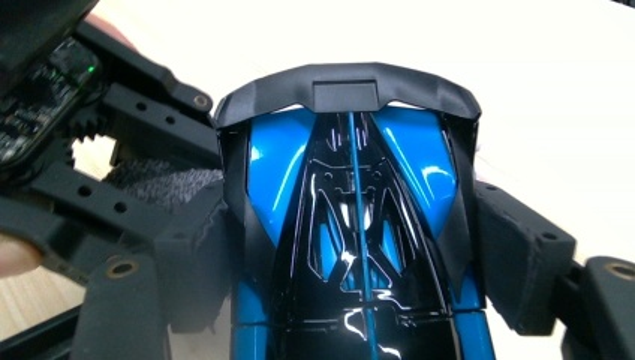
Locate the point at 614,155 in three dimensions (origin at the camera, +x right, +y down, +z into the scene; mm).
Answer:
(207, -17, 225)

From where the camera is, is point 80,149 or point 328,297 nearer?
point 328,297

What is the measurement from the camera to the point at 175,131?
0.382 feet

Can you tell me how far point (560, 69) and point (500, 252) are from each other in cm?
27.3

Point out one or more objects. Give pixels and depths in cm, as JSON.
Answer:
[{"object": "toy car", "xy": [352, 225], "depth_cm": 7.4}]

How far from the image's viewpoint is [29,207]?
0.269 feet

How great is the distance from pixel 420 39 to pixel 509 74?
0.082 metres

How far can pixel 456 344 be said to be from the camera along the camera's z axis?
68 millimetres

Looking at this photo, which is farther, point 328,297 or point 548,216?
point 548,216

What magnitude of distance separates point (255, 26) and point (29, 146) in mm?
278

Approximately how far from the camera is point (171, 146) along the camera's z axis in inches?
4.74

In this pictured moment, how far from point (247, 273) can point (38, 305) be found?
21.6 centimetres

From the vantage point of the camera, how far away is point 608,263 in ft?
0.197

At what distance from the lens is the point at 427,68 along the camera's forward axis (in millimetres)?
278

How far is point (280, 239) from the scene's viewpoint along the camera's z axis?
74 mm

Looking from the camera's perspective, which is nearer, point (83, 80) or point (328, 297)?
point (328, 297)

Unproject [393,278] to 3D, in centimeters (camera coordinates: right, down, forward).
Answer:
(1.7, 2.2, 7.1)

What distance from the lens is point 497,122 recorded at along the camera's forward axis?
24.6 centimetres
